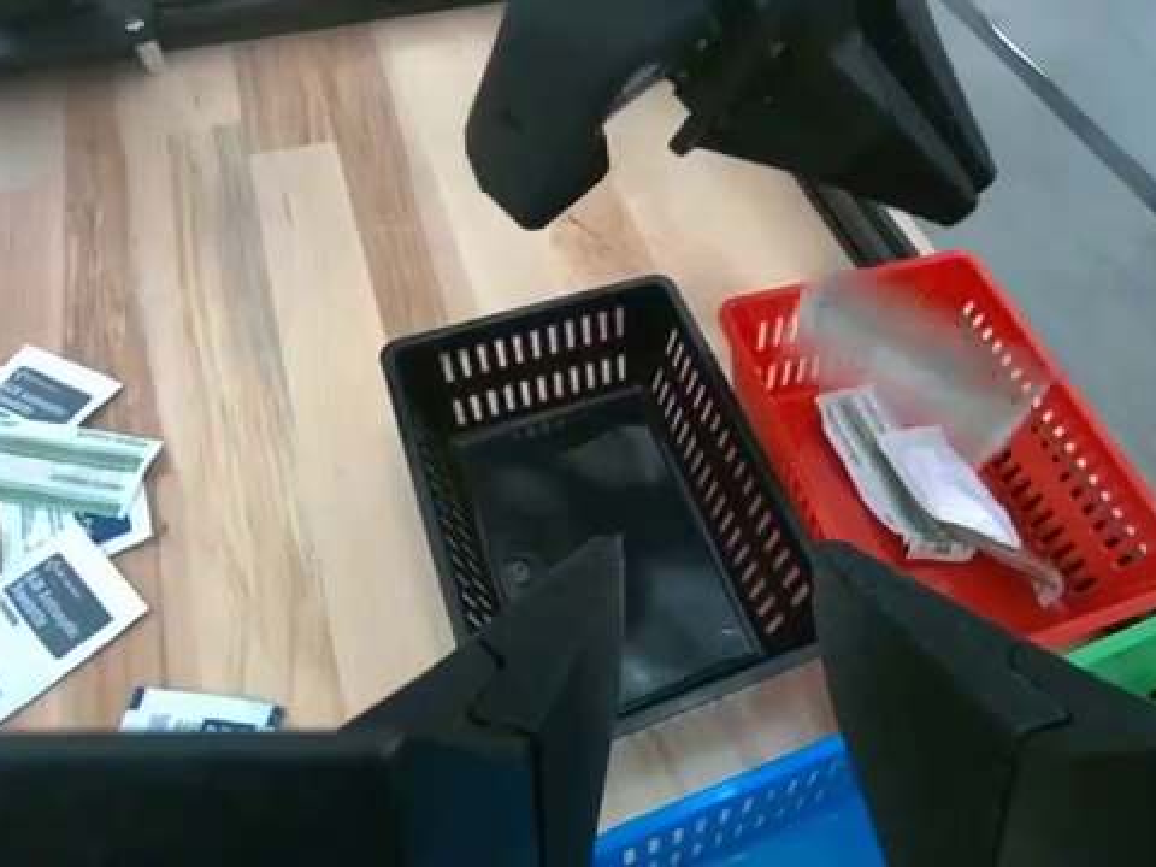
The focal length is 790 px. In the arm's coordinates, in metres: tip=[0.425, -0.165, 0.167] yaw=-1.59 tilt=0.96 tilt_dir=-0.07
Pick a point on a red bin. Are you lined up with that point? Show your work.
Red bin: pixel (1080, 482)
Going straight down, the gripper lands at: (644, 795)
Error right in the picture: about 0.157 m
Error up in the picture: about 0.099 m
Picture right, in the arm's axes = (cos(yaw), sin(yaw)) = (cos(-1.59), sin(-1.59)) = (-0.019, -1.000)
Picture up, in the arm's axes = (-sin(yaw), cos(yaw)) = (1.000, -0.019)
Move = error right * picture right + error up * picture up = 0.157 * (-0.019, -1.000) + 0.099 * (1.000, -0.019) = (0.096, -0.159) m
Target = tip + move = (0.425, -0.165) + (0.096, -0.159) = (0.521, -0.324) m
Length of the move = sqrt(0.096^2 + (-0.159)^2) = 0.186 m
Lined up (within 0.02 m)? 0.186 >= 0.02, so no
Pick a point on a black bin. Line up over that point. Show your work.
Black bin: pixel (574, 482)
Going straight down, the gripper lands at: (644, 795)
Error right in the picture: about -0.028 m
Error up in the picture: about 0.114 m
Picture right, in the arm's axes = (cos(yaw), sin(yaw)) = (cos(-1.59), sin(-1.59)) = (-0.019, -1.000)
Picture up, in the arm's axes = (-sin(yaw), cos(yaw)) = (1.000, -0.019)
Move = error right * picture right + error up * picture up = -0.028 * (-0.019, -1.000) + 0.114 * (1.000, -0.019) = (0.115, 0.026) m
Target = tip + move = (0.425, -0.165) + (0.115, 0.026) = (0.540, -0.139) m
Length of the move = sqrt(0.115^2 + 0.026^2) = 0.118 m
Lined up before the move (within 0.02 m)? 0.118 >= 0.02, so no
